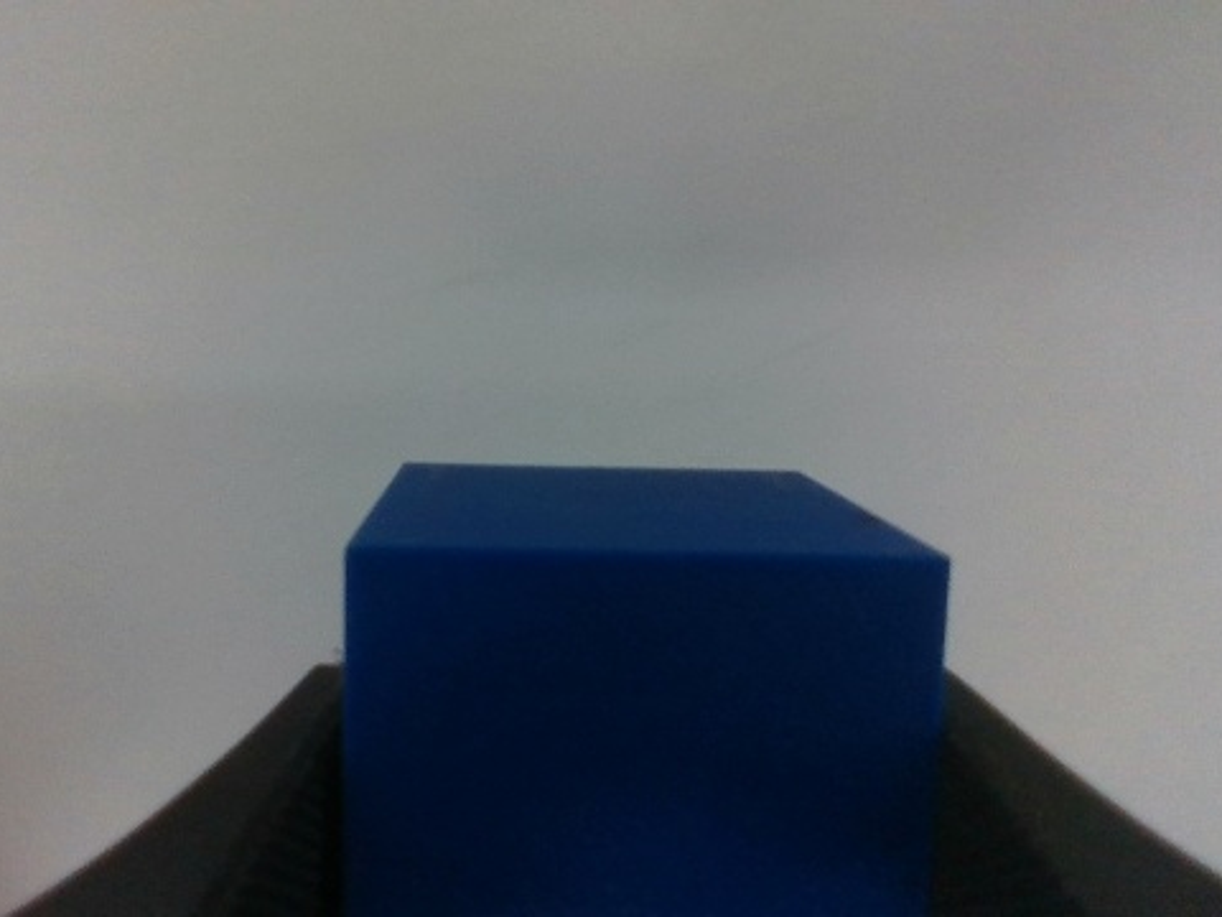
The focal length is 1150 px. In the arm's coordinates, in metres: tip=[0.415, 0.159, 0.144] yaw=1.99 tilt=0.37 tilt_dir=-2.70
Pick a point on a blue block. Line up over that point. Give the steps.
Blue block: pixel (645, 691)
Going straight down, the gripper lands at: (619, 763)
Error right in the picture ≈ 0.003 m
Error up in the picture ≈ 0.009 m
Picture right, in the arm's axes = (cos(yaw), sin(yaw)) = (cos(1.99), sin(1.99)) = (-0.407, 0.913)
Picture up, in the arm's axes = (-sin(yaw), cos(yaw)) = (-0.913, -0.407)
Move = error right × picture right + error up × picture up = 0.003 × (-0.407, 0.913) + 0.009 × (-0.913, -0.407) = (-0.009, -0.001) m
Goal = tip + move = (0.415, 0.159) + (-0.009, -0.001) = (0.406, 0.158) m
Length of the move = √((-0.009)² + (-0.001)²) = 0.009 m
Lined up before the move (within 0.02 m)? 0.009 < 0.02, so yes
